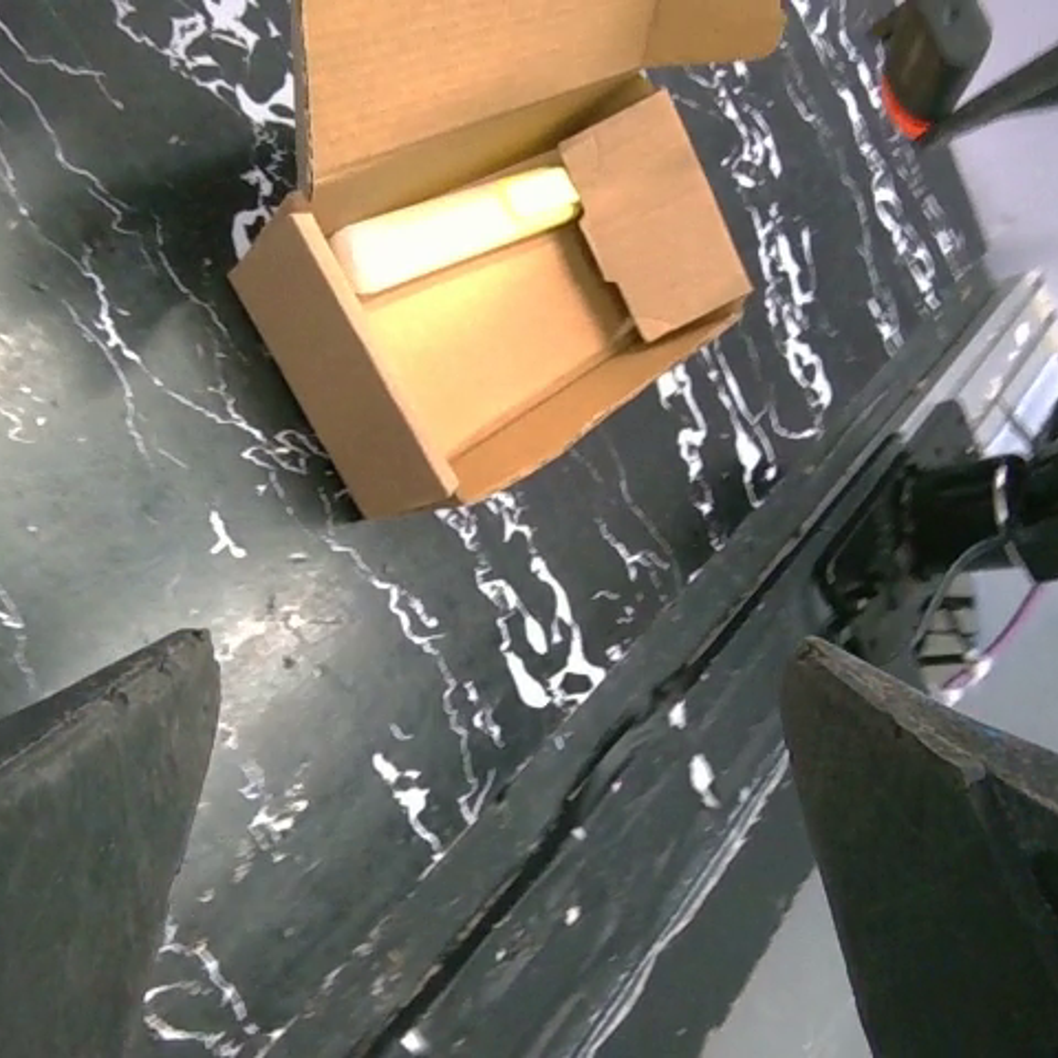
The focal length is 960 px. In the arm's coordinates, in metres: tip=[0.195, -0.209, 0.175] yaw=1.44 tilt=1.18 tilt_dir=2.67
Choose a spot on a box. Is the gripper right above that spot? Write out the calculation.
Box: pixel (455, 373)
Spot straight below the gripper: (145, 679)
Gap right in the image ≈ 0.102 m
Gap up in the image ≈ 0.113 m
Image right, in the arm's axes = (cos(yaw), sin(yaw)) = (cos(1.44), sin(1.44)) = (0.130, 0.991)
Image up, in the arm's axes = (-sin(yaw), cos(yaw)) = (-0.991, 0.130)
Move = gap right × image right + gap up × image up = 0.102 × (0.130, 0.991) + 0.113 × (-0.991, 0.130) = (-0.099, 0.116) m
New position = tip + move = (0.195, -0.209) + (-0.099, 0.116) = (0.096, -0.093) m
Distance to move = √((-0.099)² + 0.116²) = 0.153 m
Lined up (within 0.02 m)? 0.153 ≥ 0.02, so no
